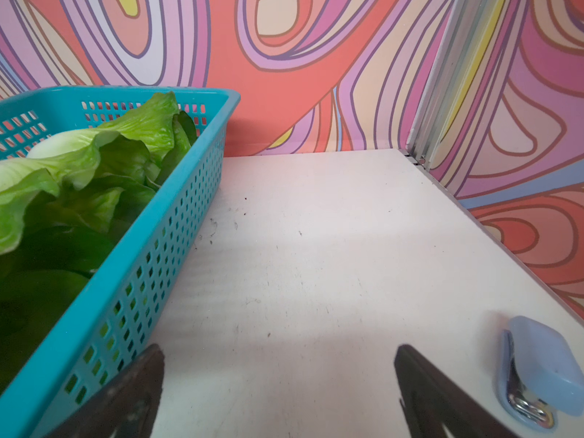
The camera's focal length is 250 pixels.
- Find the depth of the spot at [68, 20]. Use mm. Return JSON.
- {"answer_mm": 307}
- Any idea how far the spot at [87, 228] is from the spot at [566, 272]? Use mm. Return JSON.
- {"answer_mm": 433}
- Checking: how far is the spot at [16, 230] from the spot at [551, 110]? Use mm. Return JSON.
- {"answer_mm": 438}
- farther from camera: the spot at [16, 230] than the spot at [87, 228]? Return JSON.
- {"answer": false}
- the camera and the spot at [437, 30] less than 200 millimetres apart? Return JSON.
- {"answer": false}
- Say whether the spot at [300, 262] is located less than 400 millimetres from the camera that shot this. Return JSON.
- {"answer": true}
